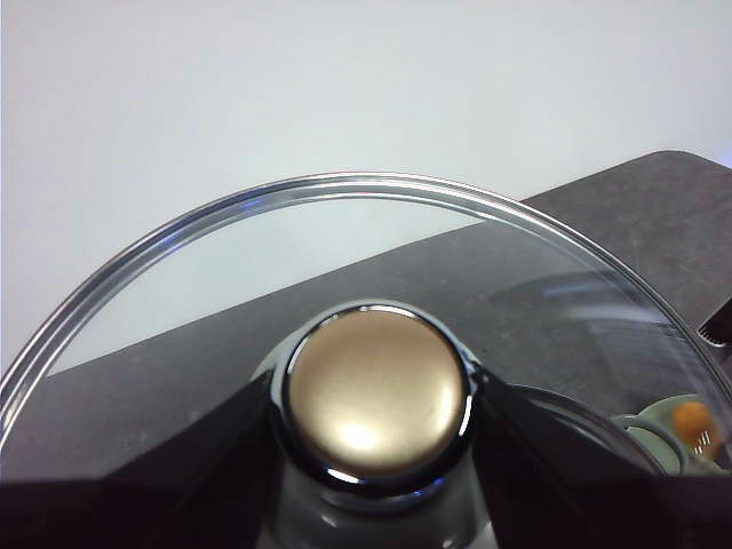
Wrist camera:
Measured from the camera, pixel (x=569, y=456) is 9 cm away.
In this image, the depth of the plate at (x=655, y=443) is roughly 42 cm.
In camera coordinates, pixel (x=321, y=158) has a depth of 77 cm.
